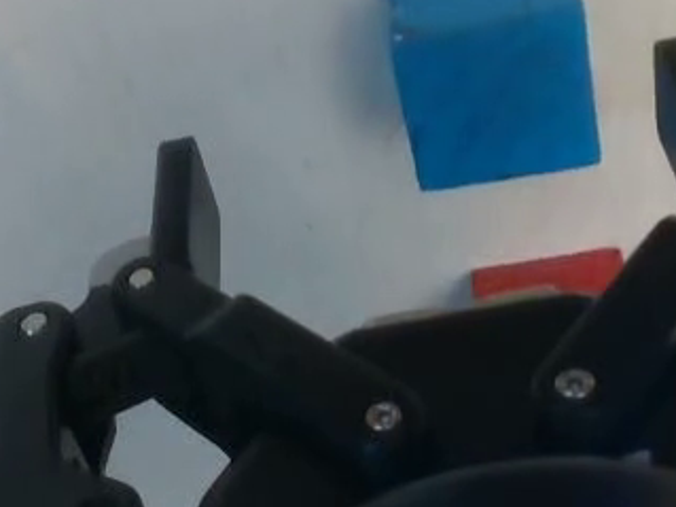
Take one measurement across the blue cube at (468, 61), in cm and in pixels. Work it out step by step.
Real size ≈ 4.7 cm
Endpoints: (394, 74), (584, 42)
Apparent size = sqrt((584 - 394)^2 + (74 - 42)^2) = 193 px
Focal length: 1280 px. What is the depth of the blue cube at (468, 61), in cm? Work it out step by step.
Distance from the camera = focal length * real size / apparent size = 1280 * 4.7 / 193 = 31.2 cm
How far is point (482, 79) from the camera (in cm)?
32.8
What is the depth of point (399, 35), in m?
0.33
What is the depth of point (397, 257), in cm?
43.3
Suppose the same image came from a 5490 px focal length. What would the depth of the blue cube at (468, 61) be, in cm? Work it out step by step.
Distance from the camera = focal length * real size / apparent size = 5490 * 4.7 / 193 = 133.7 cm
